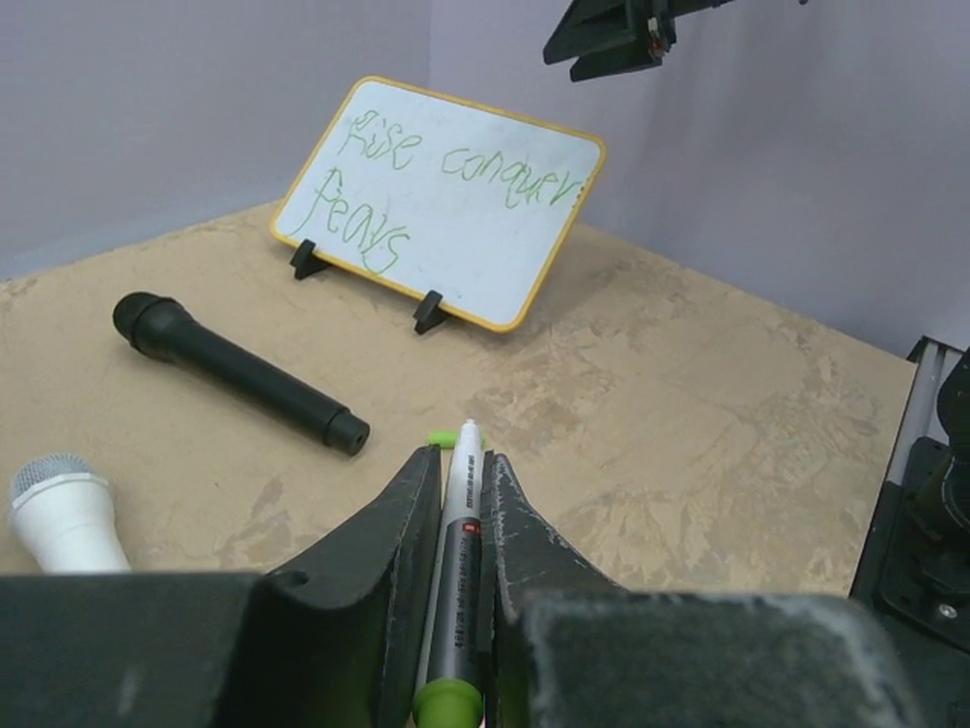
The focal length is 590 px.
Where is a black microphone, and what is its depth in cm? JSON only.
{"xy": [159, 329], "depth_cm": 44.7}
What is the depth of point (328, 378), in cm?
48.1
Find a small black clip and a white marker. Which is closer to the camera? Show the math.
Small black clip: at (429, 314), depth ~ 52.7 cm
White marker: at (449, 681), depth ~ 8.6 cm
Depths: 8.6 < 52.7
Closer: white marker
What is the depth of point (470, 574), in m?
0.11
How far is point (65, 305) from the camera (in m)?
0.52
